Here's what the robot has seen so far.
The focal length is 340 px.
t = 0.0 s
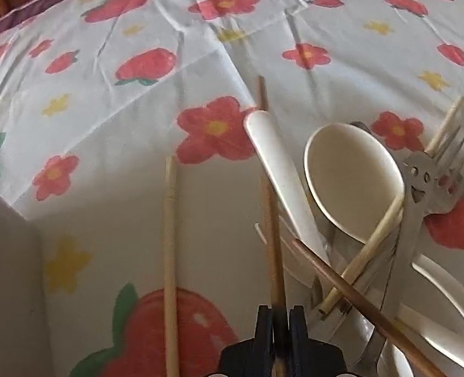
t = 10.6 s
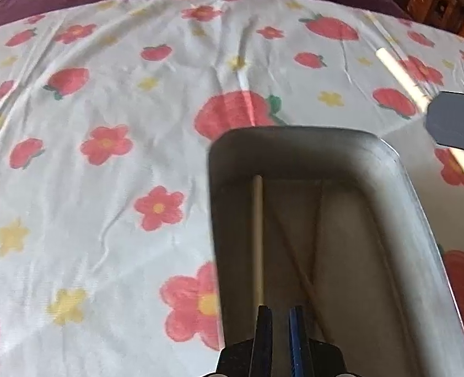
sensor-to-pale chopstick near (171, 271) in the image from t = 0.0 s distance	0.154 metres
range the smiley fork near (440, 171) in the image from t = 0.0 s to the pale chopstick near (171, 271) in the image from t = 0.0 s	0.155 metres
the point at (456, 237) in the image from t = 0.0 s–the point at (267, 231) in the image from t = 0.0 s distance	0.100 metres
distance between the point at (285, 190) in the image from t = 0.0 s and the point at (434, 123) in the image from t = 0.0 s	0.127 metres
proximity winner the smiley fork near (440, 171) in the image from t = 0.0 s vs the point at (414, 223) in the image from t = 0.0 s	The point at (414, 223) in the image from t = 0.0 s
